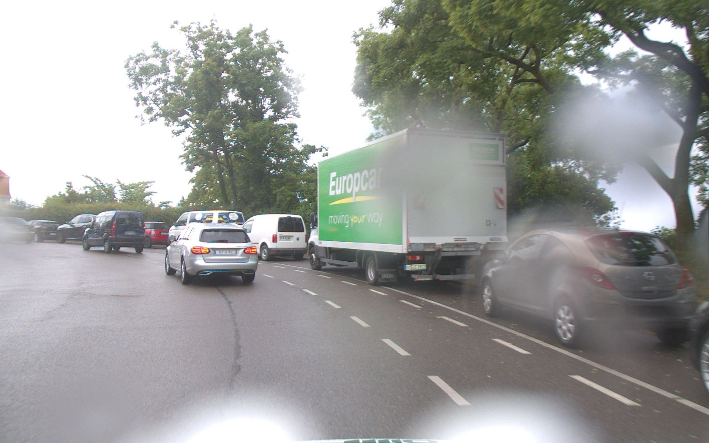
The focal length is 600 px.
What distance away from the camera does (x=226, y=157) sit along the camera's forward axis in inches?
1598

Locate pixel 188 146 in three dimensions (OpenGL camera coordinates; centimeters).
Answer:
(-1104, 442, -3835)

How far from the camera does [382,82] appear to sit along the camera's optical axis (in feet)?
52.2

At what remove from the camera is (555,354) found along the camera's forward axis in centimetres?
728

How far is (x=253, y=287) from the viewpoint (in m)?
14.0

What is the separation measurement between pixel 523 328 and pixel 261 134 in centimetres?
2498

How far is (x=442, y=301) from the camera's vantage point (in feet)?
39.4

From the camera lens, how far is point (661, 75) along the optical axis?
16.6m

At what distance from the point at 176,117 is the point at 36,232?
1001 cm

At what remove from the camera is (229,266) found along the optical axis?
13.7 metres

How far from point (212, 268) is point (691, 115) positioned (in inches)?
477

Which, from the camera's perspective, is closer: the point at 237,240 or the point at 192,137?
the point at 237,240

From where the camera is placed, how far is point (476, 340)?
7997 millimetres

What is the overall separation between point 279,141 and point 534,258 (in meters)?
24.0

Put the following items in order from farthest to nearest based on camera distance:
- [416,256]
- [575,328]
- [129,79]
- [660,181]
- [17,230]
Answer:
[129,79], [17,230], [660,181], [416,256], [575,328]

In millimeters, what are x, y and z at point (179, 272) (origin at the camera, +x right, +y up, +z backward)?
(-5090, -1474, -16788)

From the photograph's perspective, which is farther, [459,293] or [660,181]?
[660,181]

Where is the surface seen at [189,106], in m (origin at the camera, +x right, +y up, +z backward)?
(-9.86, 6.16, -34.42)

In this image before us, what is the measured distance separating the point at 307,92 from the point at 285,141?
5270 millimetres

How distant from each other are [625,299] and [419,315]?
3.95 m

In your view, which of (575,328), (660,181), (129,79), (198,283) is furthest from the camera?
(129,79)

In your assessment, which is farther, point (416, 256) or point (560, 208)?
point (560, 208)

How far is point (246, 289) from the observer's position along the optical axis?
13679mm
